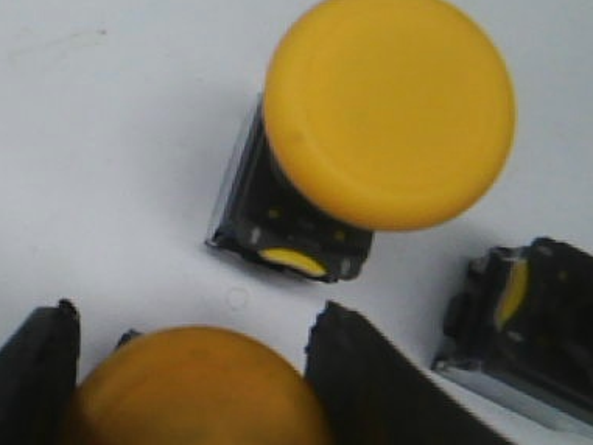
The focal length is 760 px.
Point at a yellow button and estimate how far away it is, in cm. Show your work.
Position in the image: (389, 108)
Opposite edges: (263, 108), (514, 108)
Apparent size = 514 - 263 = 251 px
Actual size ≈ 3.8 cm
Distance from the camera = focal length · actual size / apparent size = 760 · 3.8 / 251 = 11.5 cm
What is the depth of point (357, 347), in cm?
10.8
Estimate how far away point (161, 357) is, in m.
0.10
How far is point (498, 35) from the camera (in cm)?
20.7
